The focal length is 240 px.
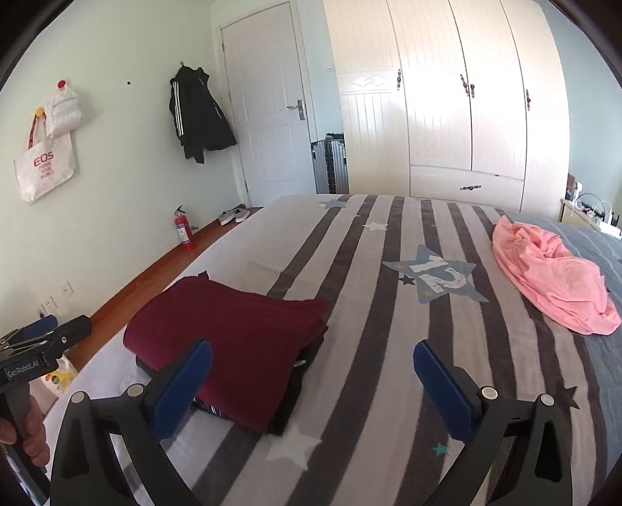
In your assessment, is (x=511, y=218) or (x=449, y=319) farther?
(x=511, y=218)

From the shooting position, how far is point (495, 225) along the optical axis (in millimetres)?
540

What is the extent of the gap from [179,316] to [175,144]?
1.917m

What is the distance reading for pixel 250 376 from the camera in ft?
0.759

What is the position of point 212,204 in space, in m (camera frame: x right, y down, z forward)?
(-0.947, -0.478, 2.172)

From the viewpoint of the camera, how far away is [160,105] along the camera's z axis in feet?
4.573

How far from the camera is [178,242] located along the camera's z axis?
1828mm

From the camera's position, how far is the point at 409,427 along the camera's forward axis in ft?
0.660

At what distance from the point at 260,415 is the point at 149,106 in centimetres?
210.9

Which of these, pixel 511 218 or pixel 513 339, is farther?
pixel 511 218

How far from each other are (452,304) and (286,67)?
2.229 m

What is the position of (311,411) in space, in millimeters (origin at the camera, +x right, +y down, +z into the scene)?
(0, 185, 239)

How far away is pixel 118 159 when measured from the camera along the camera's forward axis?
1.193 metres

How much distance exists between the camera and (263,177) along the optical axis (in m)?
2.333

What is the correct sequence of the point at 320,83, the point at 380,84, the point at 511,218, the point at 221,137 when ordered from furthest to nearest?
the point at 221,137, the point at 320,83, the point at 380,84, the point at 511,218

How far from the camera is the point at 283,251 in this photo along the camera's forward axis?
1.973 feet

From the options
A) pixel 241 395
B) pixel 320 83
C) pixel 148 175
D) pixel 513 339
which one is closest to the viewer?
pixel 241 395

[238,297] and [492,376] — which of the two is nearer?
[492,376]

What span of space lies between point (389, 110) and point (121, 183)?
71.30 inches

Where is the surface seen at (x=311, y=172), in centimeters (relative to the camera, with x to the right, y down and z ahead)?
(0.3, -73.3, 212.2)

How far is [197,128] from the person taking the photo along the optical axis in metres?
1.637

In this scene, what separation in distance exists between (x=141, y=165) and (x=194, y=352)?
190.8 centimetres

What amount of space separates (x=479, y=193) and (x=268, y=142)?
5.998ft
